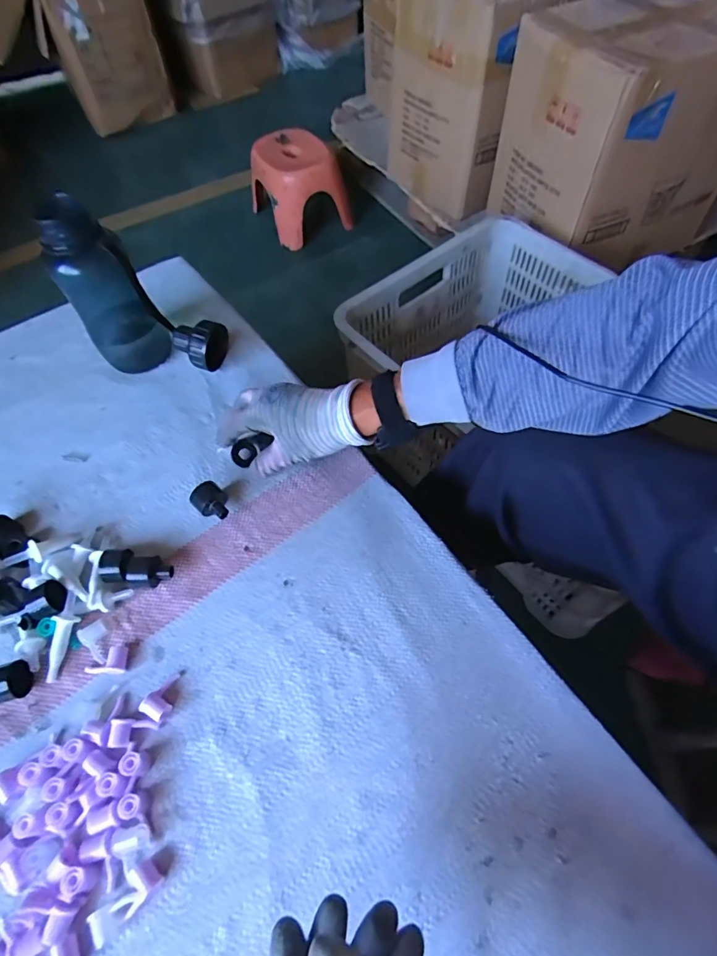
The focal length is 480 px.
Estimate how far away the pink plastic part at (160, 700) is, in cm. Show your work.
Opposite edges: (180, 676), (143, 718)
Physical size ≈ 4.6 cm
Size in pixels = sqrt((180 - 143)^2 + (718 - 676)^2) = 56 px
Depth = focal length * physical size / size in pixels = 480 * 4.6 / 56 = 39.4 cm
